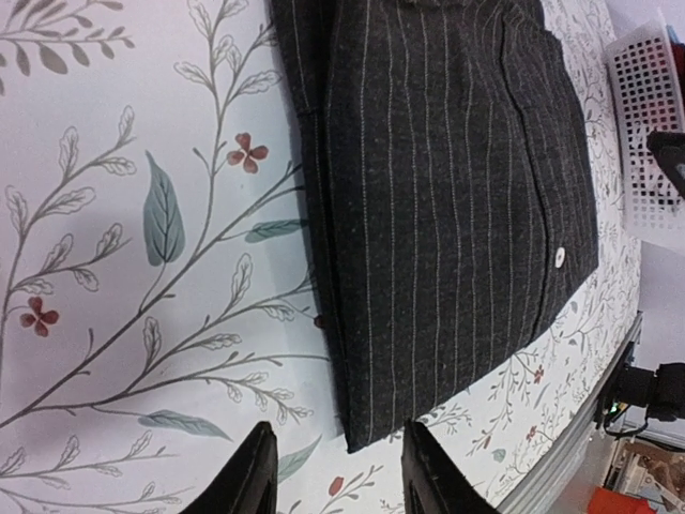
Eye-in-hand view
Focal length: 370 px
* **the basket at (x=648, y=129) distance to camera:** 33.5 centimeters
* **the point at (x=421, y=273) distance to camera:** 13.4 centimeters
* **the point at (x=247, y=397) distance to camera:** 12.4 centimeters
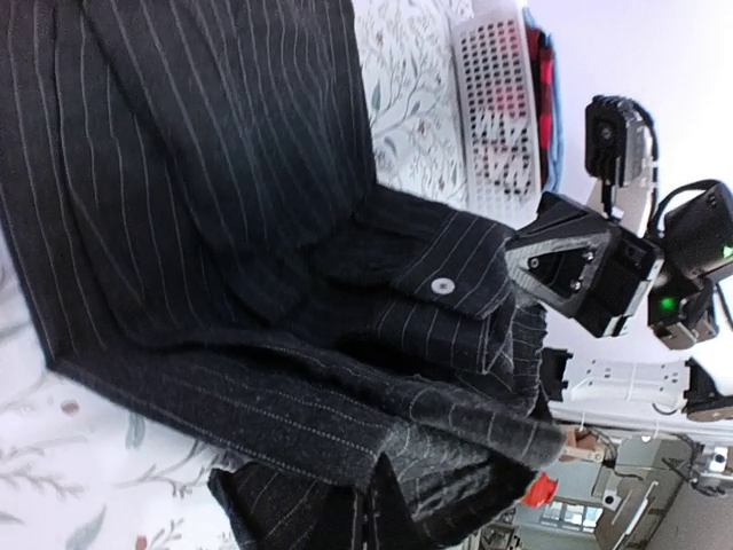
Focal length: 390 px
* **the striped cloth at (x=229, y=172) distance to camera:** 16.2 centimeters
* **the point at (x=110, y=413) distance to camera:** 13.6 centimeters
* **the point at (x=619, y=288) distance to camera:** 21.0 centimeters
